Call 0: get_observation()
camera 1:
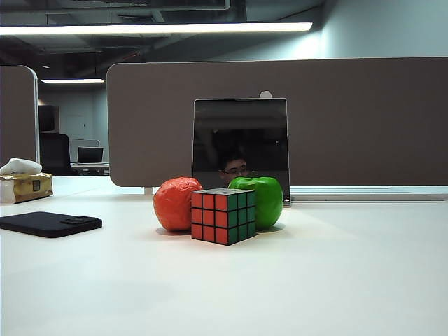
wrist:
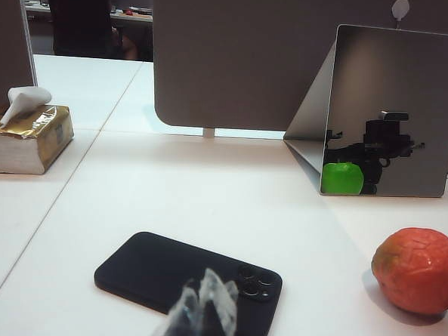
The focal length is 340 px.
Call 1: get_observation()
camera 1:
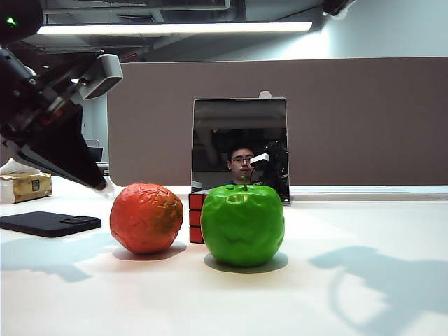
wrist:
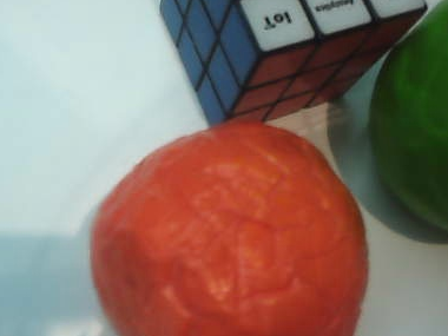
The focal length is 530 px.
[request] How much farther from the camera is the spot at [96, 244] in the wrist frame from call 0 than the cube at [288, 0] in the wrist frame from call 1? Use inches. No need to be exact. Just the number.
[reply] 8
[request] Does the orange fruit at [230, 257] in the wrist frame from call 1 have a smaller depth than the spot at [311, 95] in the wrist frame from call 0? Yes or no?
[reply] Yes
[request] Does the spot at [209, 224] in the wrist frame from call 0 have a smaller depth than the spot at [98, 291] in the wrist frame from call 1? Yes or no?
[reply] No
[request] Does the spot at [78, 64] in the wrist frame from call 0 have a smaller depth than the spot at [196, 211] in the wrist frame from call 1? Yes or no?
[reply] No
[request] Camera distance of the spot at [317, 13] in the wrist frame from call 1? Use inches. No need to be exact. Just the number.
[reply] 6
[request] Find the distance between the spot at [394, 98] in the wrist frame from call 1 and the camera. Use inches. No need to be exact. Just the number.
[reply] 7
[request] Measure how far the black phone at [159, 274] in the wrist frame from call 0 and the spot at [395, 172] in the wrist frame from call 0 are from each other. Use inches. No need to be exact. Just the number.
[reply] 15
